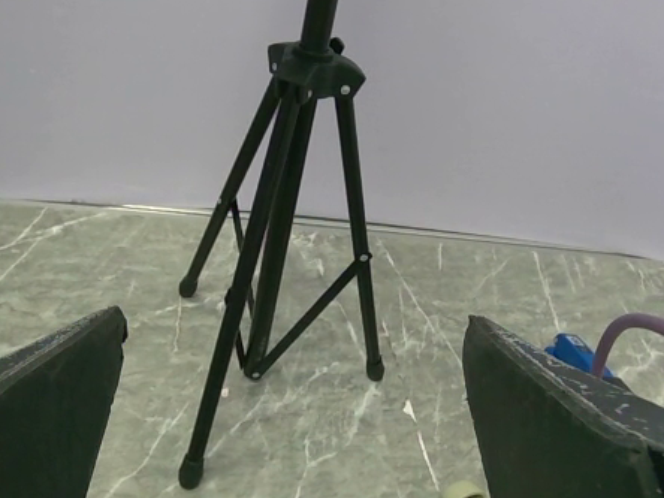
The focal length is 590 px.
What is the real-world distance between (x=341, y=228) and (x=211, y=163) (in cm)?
19.4

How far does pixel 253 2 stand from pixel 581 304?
552 mm

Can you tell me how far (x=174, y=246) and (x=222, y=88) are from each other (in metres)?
0.190

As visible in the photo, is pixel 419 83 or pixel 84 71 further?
pixel 419 83

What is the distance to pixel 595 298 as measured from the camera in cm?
79.4

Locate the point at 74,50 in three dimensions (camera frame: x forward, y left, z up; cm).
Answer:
(61.8, 27.6, 21.3)

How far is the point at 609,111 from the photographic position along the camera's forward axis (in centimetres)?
76.4

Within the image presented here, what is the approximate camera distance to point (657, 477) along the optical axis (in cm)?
6.5

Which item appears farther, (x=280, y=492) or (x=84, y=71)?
(x=84, y=71)

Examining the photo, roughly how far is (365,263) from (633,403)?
0.400 m

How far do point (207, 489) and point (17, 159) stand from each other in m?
0.463

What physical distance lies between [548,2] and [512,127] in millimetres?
155

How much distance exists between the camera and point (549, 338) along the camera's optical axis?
0.702 m

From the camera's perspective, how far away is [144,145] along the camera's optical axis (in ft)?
2.287

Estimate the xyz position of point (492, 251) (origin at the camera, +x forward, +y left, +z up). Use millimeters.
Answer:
(831, -226, -4)

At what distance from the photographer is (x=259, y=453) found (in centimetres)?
48.9

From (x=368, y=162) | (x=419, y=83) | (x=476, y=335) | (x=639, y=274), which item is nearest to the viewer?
(x=476, y=335)

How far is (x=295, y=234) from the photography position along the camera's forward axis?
75.9 cm

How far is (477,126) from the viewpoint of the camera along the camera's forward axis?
75.2 cm

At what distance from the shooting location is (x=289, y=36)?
0.646 m

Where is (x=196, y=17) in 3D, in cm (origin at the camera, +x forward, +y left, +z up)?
(61.7, 14.4, 24.6)

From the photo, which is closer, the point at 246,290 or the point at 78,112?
the point at 246,290

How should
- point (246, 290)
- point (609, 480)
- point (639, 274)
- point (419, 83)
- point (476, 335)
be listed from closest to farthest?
point (609, 480)
point (476, 335)
point (246, 290)
point (419, 83)
point (639, 274)
